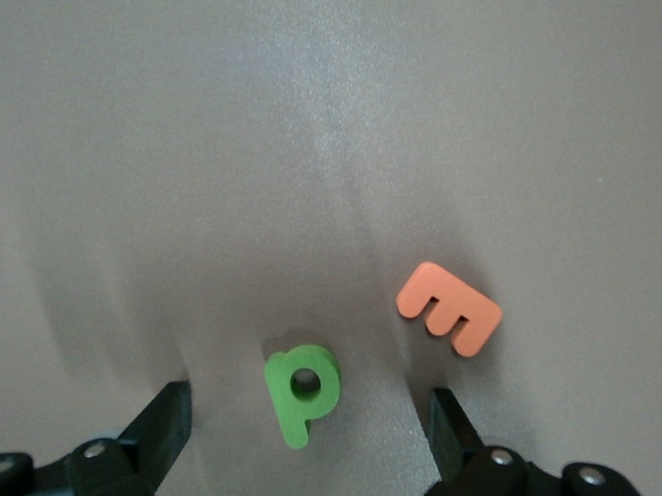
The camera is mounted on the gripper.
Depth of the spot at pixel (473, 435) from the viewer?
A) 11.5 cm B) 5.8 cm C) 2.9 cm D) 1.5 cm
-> A)
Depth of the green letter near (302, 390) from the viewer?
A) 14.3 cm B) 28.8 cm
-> A)
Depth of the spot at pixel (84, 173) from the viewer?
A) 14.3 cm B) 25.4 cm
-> A)
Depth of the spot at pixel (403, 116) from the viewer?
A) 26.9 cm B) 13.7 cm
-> B)
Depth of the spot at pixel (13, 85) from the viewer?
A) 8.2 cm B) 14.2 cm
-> B)
